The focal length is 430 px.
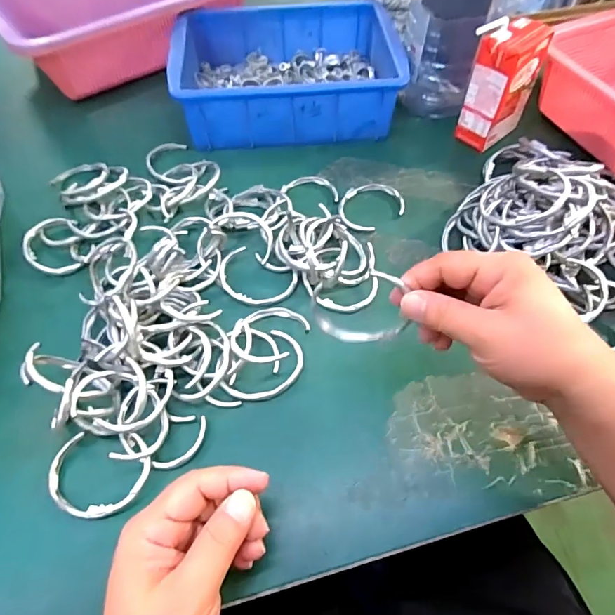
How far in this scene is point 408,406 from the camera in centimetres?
32.3

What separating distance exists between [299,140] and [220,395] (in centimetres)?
30.5

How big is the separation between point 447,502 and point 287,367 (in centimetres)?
14.7

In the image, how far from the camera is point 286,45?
1.787ft

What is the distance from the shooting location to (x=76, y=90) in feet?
1.68

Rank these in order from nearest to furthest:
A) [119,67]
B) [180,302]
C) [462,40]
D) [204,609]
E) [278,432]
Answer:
1. [204,609]
2. [278,432]
3. [180,302]
4. [462,40]
5. [119,67]

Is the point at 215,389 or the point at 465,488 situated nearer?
the point at 465,488

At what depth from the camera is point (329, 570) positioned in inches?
10.62

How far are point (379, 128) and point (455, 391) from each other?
0.975 feet

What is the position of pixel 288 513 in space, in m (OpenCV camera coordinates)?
(-0.013, 0.138, 0.289)

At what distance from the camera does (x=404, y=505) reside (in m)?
0.29

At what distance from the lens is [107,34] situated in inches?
19.06

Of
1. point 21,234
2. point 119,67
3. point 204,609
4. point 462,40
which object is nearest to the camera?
point 204,609

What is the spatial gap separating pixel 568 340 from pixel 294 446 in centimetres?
19.2

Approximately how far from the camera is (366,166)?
0.47 metres

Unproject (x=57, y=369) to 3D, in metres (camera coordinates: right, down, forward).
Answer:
(-0.184, 0.046, 0.321)

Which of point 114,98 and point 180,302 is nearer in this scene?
point 180,302

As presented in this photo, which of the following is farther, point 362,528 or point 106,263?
point 106,263

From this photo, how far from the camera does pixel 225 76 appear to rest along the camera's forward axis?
0.54 metres

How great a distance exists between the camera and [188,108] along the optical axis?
436 mm

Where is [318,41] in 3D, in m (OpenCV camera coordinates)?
(0.014, -0.337, 0.545)

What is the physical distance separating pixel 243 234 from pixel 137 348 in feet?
0.52

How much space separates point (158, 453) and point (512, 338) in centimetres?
24.3
